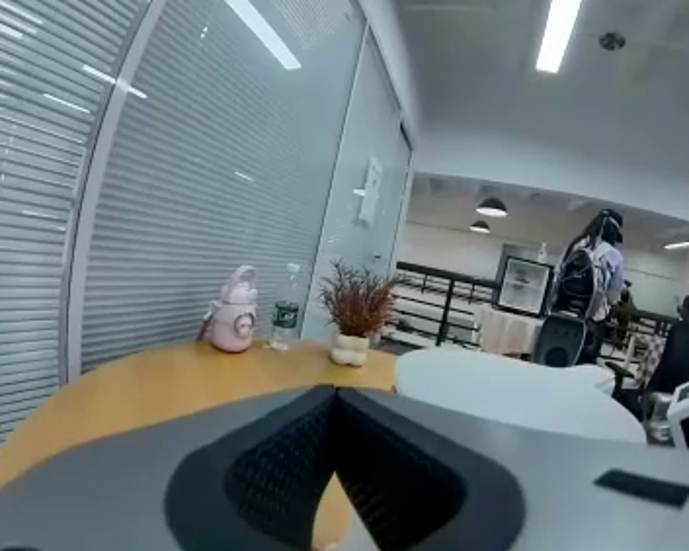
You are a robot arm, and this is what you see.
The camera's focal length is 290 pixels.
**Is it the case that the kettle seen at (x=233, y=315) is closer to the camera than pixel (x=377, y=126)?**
yes

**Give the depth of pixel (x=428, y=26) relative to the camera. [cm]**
235.7

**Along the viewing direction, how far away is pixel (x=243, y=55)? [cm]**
68.7

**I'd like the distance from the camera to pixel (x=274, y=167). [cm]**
97.6

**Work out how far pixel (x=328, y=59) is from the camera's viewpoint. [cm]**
109.6

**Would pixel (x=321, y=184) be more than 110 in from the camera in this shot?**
no

